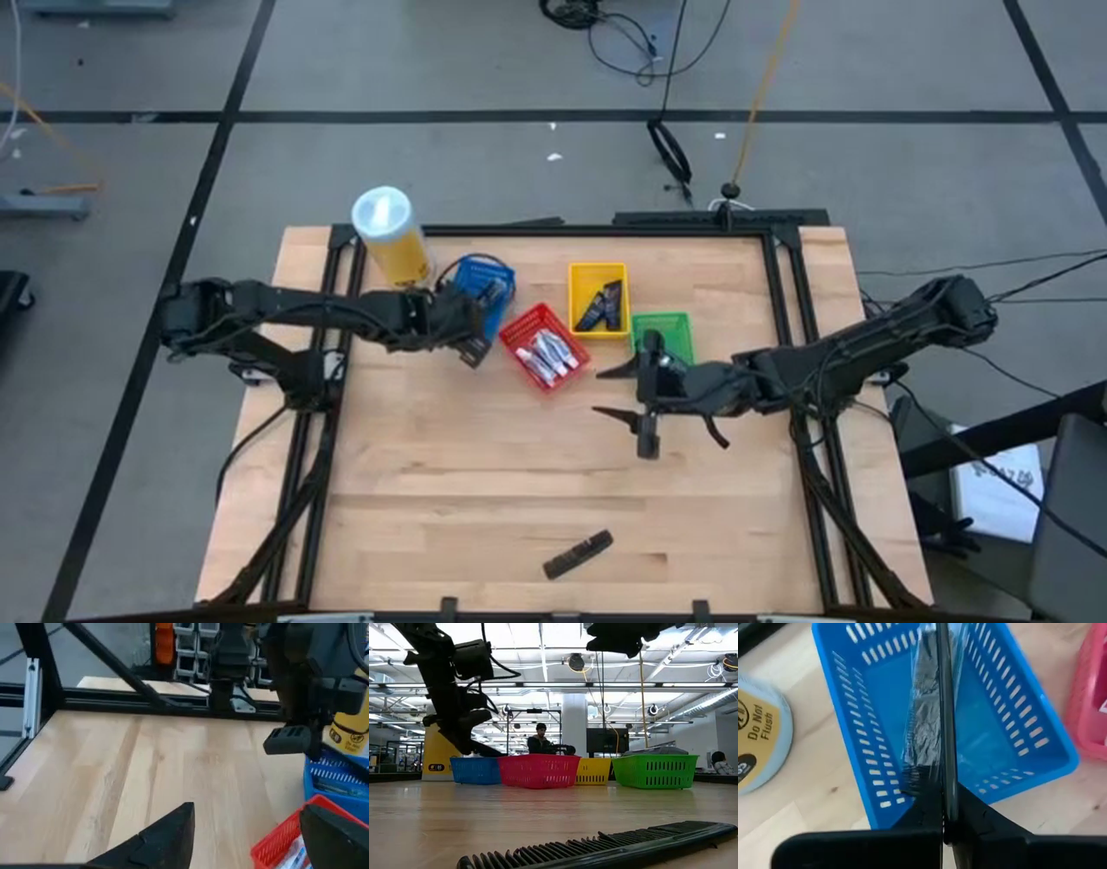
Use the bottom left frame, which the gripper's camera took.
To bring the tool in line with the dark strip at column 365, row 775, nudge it right.
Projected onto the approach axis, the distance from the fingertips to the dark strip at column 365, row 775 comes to 0.32 m.
